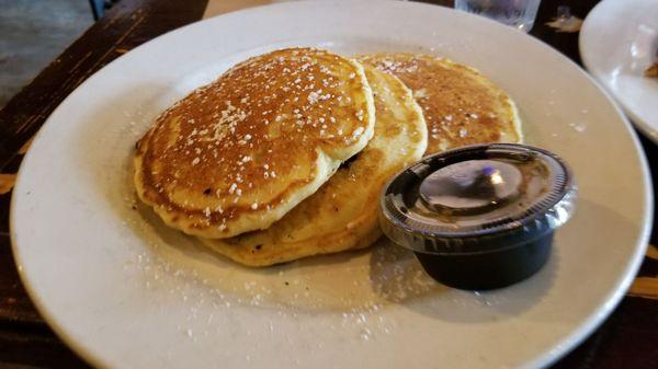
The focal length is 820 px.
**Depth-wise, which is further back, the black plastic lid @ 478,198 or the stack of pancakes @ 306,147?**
The stack of pancakes.

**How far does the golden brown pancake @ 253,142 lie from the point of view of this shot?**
0.340m.

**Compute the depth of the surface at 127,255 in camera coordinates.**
0.327m.

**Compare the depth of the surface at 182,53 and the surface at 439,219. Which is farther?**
The surface at 182,53.

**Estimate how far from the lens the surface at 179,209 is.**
0.336m.

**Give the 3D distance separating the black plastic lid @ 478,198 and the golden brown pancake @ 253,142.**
0.100m.

